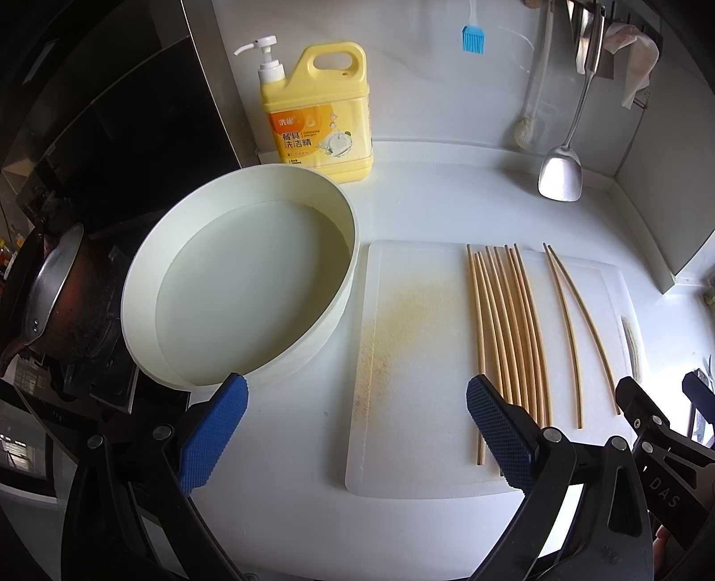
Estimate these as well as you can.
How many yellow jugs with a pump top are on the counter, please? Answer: Just one jug
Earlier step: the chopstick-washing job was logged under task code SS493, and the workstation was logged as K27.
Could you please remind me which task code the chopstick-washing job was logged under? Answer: The chopstick-washing job was logged under task code SS493.
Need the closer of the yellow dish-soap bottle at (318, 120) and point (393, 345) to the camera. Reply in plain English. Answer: I'd say point (393, 345).
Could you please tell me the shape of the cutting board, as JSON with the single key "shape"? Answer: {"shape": "rectangular"}
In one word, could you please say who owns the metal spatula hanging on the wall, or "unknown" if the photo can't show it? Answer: Unknown
